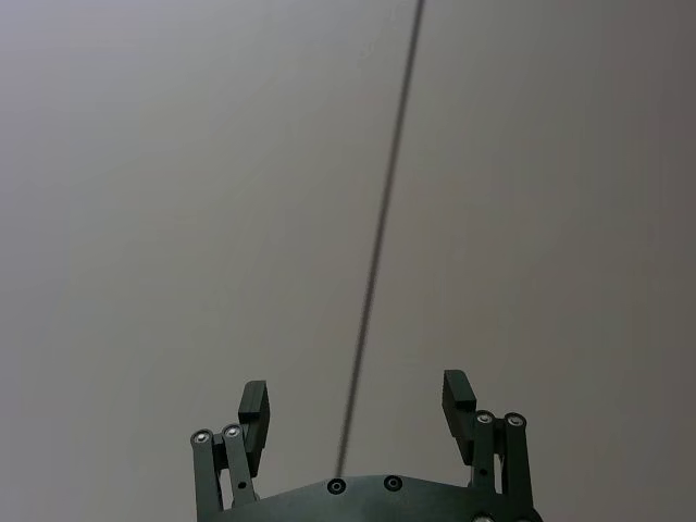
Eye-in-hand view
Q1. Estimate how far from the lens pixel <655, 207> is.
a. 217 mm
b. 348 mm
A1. b

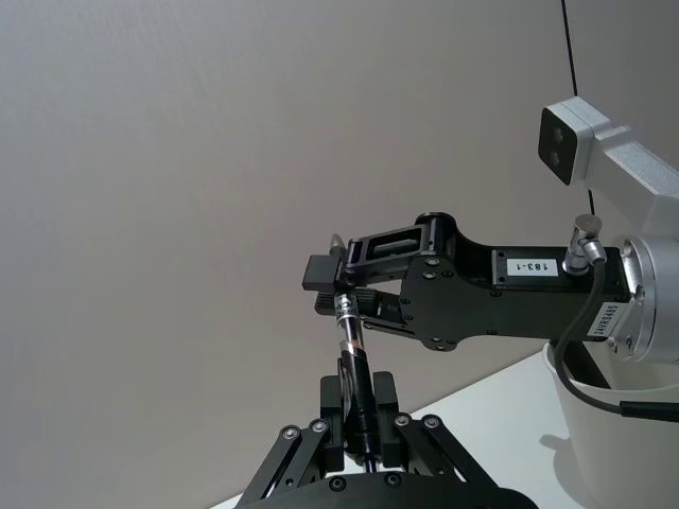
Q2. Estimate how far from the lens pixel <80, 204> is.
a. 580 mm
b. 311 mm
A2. b

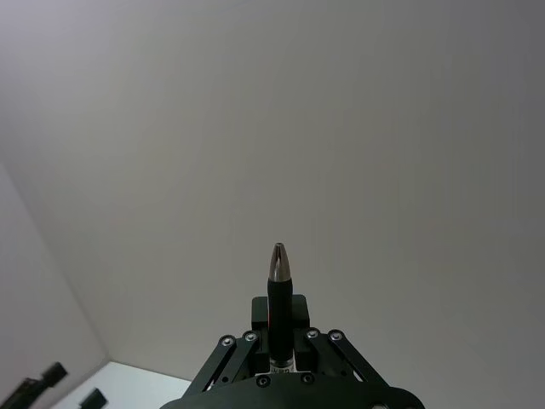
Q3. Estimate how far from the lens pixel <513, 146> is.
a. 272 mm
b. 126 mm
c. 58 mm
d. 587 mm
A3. a

